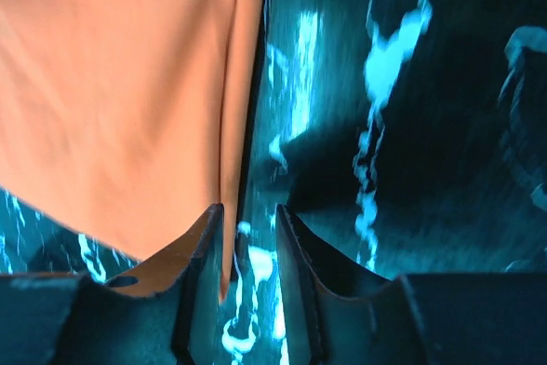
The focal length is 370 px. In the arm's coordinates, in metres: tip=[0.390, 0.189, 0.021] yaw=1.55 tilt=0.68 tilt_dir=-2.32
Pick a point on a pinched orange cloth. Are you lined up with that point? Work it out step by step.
Pinched orange cloth: pixel (103, 50)
Going straight down, the gripper lands at: (263, 198)
Offset right in the picture ≈ -0.068 m
Offset up in the picture ≈ 0.061 m
Picture right, in the arm's axes = (cos(yaw), sin(yaw)) = (cos(1.55), sin(1.55)) = (0.021, 1.000)
Picture up, in the arm's axes = (-sin(yaw), cos(yaw)) = (-1.000, 0.021)
Move = offset right × picture right + offset up × picture up = -0.068 × (0.021, 1.000) + 0.061 × (-1.000, 0.021) = (-0.062, -0.067) m
New position = tip + move = (0.390, 0.189) + (-0.062, -0.067) = (0.328, 0.122) m
Length of the move = √((-0.062)² + (-0.067)²) = 0.091 m
Lined up (within 0.02 m)? 0.091 ≥ 0.02, so no
